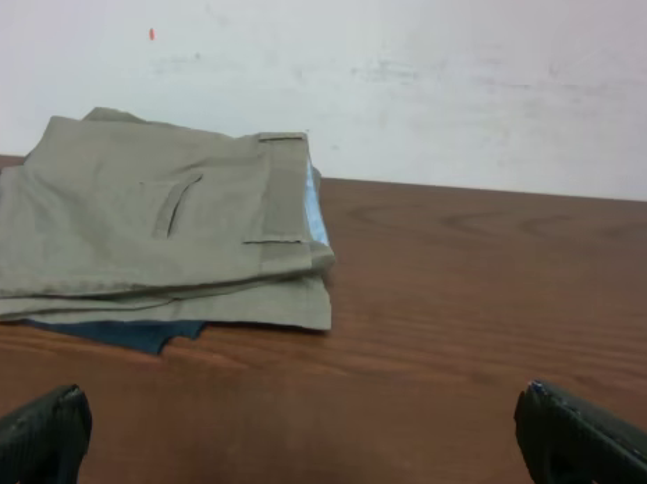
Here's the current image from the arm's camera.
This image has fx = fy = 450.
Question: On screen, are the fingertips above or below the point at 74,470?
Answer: above

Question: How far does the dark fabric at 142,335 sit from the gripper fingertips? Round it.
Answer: approx. 0.27 m

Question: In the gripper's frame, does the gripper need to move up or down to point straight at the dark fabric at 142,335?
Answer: down

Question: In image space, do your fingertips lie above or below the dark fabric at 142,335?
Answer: below

